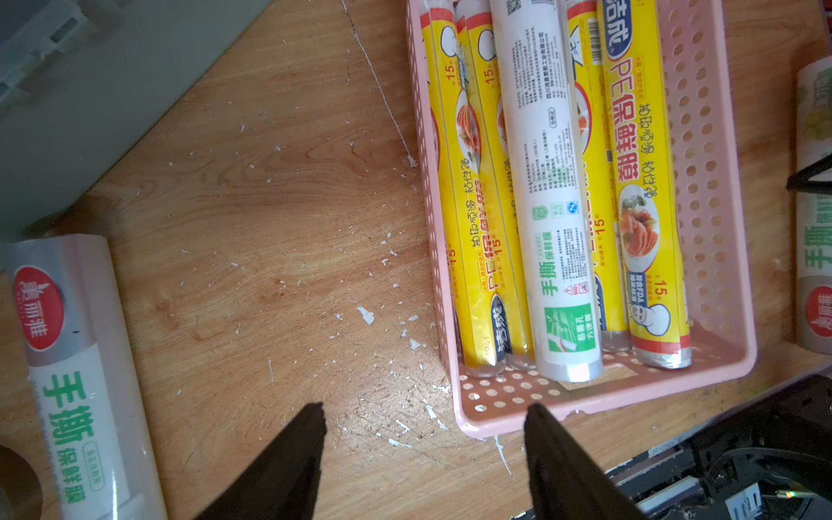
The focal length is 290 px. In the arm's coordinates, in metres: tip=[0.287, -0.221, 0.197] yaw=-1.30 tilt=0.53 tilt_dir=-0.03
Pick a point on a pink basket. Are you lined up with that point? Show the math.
Pink basket: at (509, 416)
Going straight down, the gripper lands at: (386, 316)
Error right in the picture ≈ 0.081 m
Error up in the picture ≈ -0.055 m
Picture right, in the arm's axes = (cos(yaw), sin(yaw)) = (cos(-1.30), sin(-1.30)) = (0.267, -0.964)
Picture up, in the arm's axes = (-sin(yaw), cos(yaw)) = (0.964, 0.267)
Move = error right * picture right + error up * picture up = 0.081 * (0.267, -0.964) + (-0.055) * (0.964, 0.267) = (-0.031, -0.093) m
Goal = tip + move = (0.287, -0.221) + (-0.031, -0.093) = (0.256, -0.314) m
Length of the move = sqrt((-0.031)^2 + (-0.093)^2) = 0.098 m
Lined up (within 0.02 m)? 0.098 >= 0.02, so no
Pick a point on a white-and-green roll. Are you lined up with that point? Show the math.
White-and-green roll: at (86, 396)
Going straight down, the gripper lands at: (386, 316)
Error right in the picture ≈ -0.207 m
Error up in the picture ≈ -0.037 m
Picture right, in the arm's axes = (cos(yaw), sin(yaw)) = (cos(-1.30), sin(-1.30)) = (0.267, -0.964)
Picture up, in the arm's axes = (-sin(yaw), cos(yaw)) = (0.964, 0.267)
Move = error right * picture right + error up * picture up = -0.207 * (0.267, -0.964) + (-0.037) * (0.964, 0.267) = (-0.091, 0.190) m
Goal = tip + move = (0.287, -0.221) + (-0.091, 0.190) = (0.196, -0.031) m
Length of the move = sqrt((-0.091)^2 + 0.190^2) = 0.211 m
Lined up (within 0.02 m)? 0.211 >= 0.02, so no
